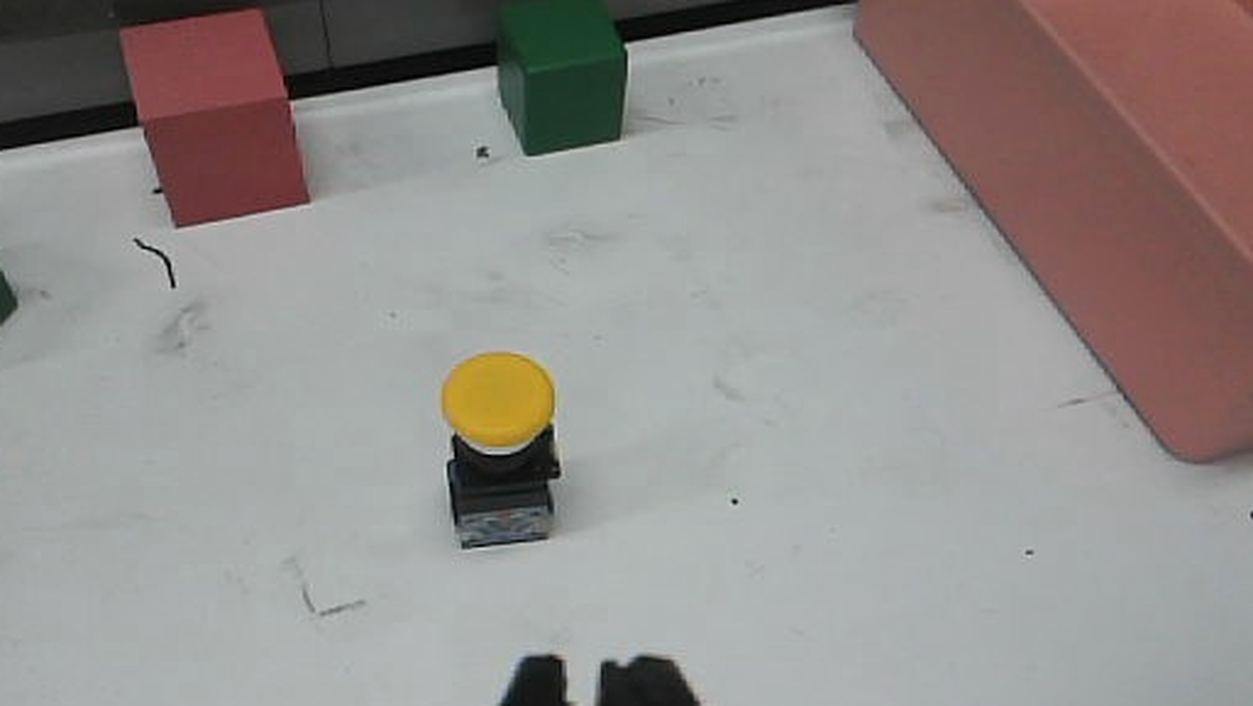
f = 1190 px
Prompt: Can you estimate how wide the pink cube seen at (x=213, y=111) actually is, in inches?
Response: 2.3 in

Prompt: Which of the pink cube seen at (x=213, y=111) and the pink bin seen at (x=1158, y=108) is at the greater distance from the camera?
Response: the pink bin

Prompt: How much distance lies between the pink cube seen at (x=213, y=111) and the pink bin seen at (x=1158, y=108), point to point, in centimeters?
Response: 45.2 cm

